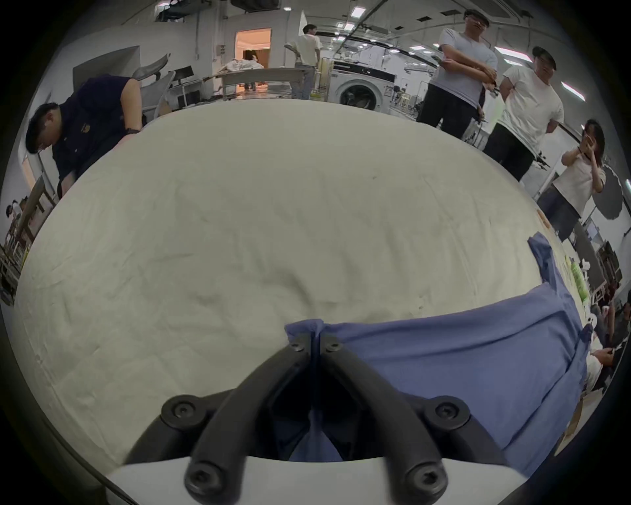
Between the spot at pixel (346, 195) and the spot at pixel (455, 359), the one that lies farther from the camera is the spot at pixel (346, 195).
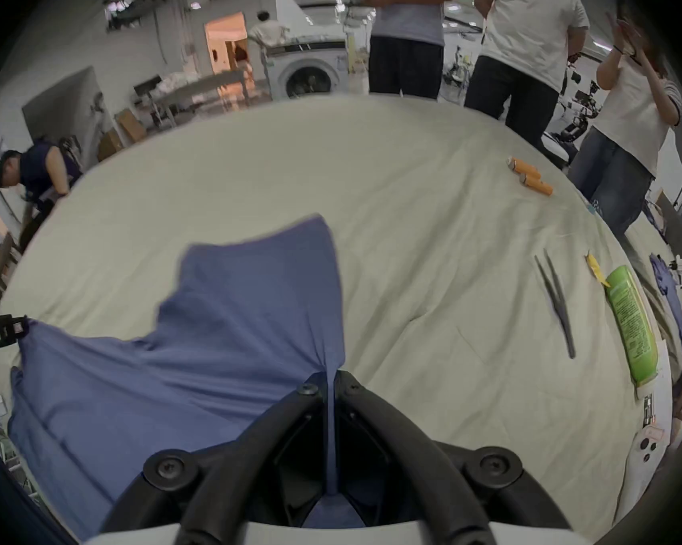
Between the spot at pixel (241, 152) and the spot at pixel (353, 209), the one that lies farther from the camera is the spot at pixel (241, 152).
